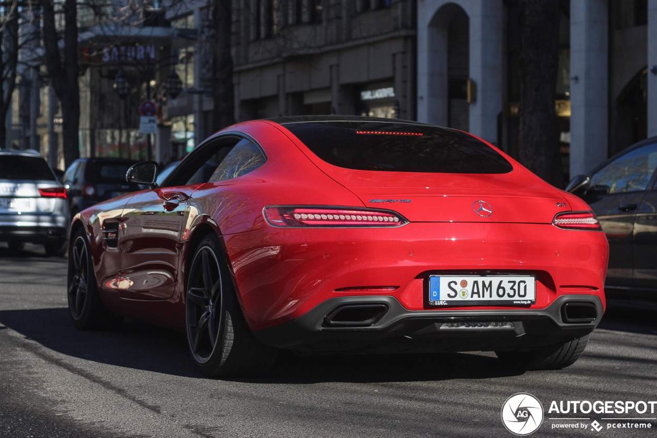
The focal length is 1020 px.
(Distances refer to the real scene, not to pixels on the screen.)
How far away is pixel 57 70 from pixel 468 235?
2582cm

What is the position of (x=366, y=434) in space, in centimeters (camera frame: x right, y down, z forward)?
(15, 87, 409)

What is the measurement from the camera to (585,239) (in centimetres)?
495

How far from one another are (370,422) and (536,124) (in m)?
9.90

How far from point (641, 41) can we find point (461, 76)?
7324 mm

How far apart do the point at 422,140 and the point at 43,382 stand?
235 centimetres

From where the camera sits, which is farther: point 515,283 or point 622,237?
point 622,237

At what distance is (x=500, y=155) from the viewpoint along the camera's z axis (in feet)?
18.4

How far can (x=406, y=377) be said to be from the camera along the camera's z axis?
5391 millimetres

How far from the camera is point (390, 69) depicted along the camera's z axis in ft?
94.6

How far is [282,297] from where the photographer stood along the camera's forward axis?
15.3 feet

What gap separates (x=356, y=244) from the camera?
179 inches

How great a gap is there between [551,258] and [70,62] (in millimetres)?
25450

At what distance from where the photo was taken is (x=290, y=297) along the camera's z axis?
15.2 ft

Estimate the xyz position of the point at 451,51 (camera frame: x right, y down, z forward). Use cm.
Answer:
(338, -458, 2788)

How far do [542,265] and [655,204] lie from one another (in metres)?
3.20

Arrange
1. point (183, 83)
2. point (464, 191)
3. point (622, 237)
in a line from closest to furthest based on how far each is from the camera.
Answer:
1. point (464, 191)
2. point (622, 237)
3. point (183, 83)

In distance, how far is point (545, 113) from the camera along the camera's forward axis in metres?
13.6

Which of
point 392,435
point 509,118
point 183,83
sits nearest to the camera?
point 392,435

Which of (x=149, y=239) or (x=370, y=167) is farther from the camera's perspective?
(x=149, y=239)

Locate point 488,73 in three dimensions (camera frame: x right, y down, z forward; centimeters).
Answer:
(391, -354, 2482)

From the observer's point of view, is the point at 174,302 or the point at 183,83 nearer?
the point at 174,302

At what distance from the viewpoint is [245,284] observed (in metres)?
4.86
